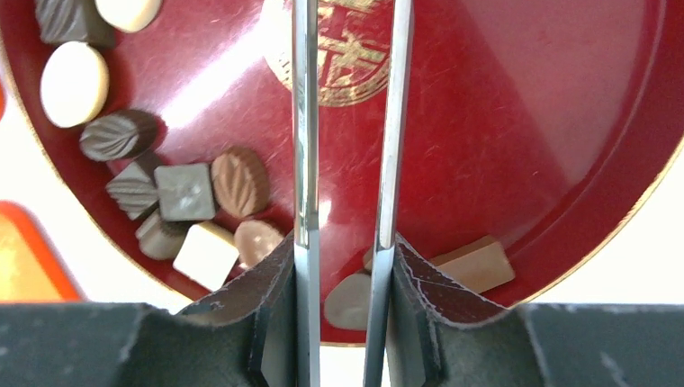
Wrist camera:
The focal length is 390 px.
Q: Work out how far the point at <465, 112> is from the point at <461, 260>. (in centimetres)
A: 7.0
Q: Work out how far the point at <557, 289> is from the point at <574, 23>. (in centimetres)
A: 12.8
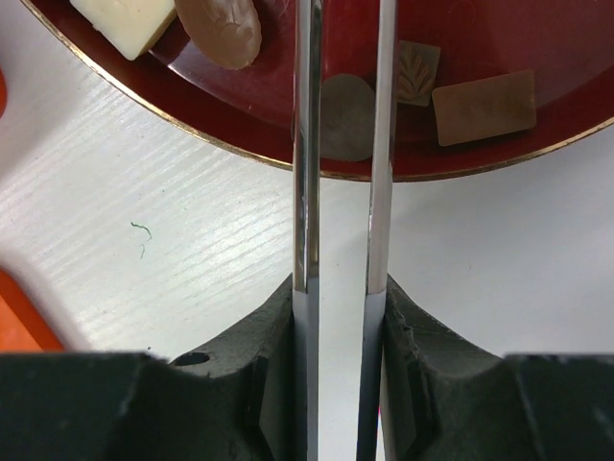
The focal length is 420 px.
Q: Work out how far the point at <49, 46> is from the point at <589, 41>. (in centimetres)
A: 20.8
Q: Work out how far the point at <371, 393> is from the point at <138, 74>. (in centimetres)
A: 13.3
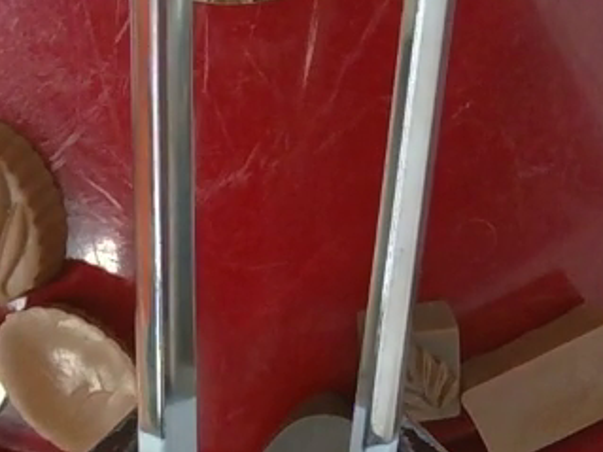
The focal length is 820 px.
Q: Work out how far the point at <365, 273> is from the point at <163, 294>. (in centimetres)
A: 8.6
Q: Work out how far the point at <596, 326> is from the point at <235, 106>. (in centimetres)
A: 8.6
